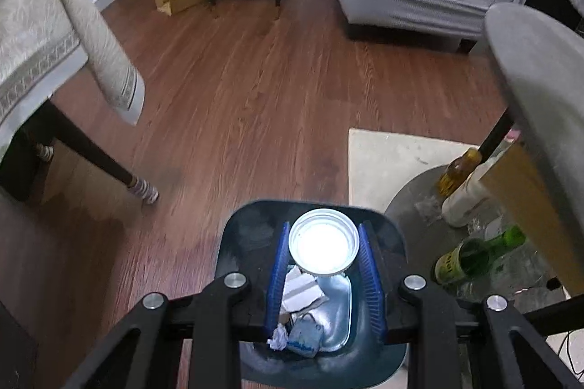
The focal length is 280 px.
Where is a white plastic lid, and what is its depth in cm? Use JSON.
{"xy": [324, 238], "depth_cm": 11.3}
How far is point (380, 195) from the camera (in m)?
0.67
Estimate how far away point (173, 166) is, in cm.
66.3
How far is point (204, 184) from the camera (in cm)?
64.5
